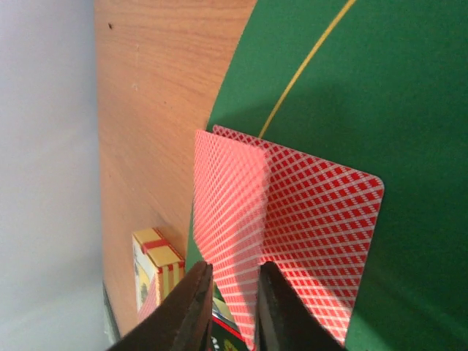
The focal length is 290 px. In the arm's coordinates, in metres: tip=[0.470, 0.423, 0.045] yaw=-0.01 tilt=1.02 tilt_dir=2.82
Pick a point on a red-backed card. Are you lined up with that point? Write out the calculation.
Red-backed card: at (322, 208)
Spot straight below the gripper: (238, 276)
Error right in the picture ~ 0.015 m
Error up in the picture ~ 0.023 m
Picture right, in the arm's axes = (cos(yaw), sin(yaw)) = (cos(-0.01), sin(-0.01)) = (1.000, -0.010)
Picture up, in the arm's axes = (-sin(yaw), cos(yaw)) = (0.010, 1.000)
Move = error right * picture right + error up * picture up = 0.015 * (1.000, -0.010) + 0.023 * (0.010, 1.000) = (0.015, 0.023) m
New position = tip + move = (0.470, 0.423) + (0.015, 0.023) = (0.485, 0.446) m
Length of the move = sqrt(0.015**2 + 0.023**2) = 0.027 m
Lined up (within 0.02 m)? 0.027 >= 0.02, so no
